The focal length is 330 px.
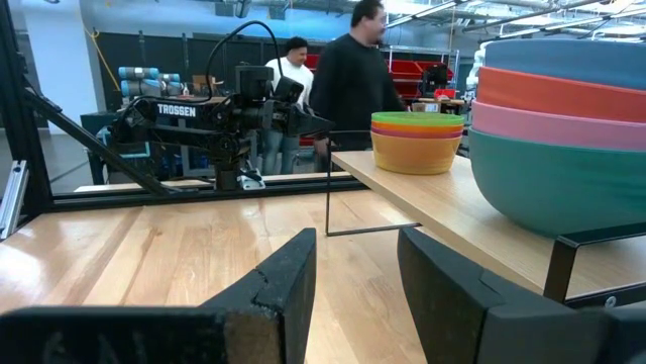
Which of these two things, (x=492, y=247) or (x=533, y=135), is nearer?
(x=533, y=135)

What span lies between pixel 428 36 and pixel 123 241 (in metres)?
5.61

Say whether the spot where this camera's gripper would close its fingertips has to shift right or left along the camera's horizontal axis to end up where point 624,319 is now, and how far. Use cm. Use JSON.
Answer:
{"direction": "right", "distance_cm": 2.1}

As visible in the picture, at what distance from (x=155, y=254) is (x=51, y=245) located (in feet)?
0.58

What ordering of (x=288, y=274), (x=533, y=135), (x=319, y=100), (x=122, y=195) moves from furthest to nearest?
1. (x=319, y=100)
2. (x=122, y=195)
3. (x=533, y=135)
4. (x=288, y=274)

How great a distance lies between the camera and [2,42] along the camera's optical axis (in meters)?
0.54

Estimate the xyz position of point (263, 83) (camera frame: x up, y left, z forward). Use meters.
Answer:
(0.204, 0.123, 0.654)

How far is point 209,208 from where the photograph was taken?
0.68 metres

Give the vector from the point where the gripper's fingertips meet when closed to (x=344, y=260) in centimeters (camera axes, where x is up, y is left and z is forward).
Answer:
(-9.6, -2.0, 38.7)

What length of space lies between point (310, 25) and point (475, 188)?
5.25 metres

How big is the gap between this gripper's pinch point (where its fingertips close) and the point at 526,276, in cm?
13.6

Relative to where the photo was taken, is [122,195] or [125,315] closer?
[125,315]

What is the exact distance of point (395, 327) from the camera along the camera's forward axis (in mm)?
360

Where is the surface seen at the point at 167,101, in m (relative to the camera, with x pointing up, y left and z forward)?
(0.181, 0.342, 0.701)

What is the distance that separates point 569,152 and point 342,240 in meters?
0.41

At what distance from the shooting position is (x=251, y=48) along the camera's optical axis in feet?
14.70

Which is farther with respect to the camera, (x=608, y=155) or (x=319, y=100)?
(x=319, y=100)

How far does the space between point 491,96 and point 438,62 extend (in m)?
5.51

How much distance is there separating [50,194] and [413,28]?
549.5cm

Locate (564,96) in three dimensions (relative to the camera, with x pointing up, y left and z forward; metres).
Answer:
(0.049, -0.132, 0.178)

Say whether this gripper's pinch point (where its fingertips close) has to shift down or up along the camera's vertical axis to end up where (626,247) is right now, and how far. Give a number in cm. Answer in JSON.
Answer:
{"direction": "down", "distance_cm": 2.3}

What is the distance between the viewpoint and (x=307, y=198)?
0.76m

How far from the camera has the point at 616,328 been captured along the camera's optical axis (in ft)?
0.11

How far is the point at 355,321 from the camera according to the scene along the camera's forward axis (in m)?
0.37

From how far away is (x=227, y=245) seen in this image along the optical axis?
1.746 feet

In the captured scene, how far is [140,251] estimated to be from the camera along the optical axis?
0.50 metres

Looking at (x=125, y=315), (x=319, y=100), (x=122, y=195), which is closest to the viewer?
(x=125, y=315)
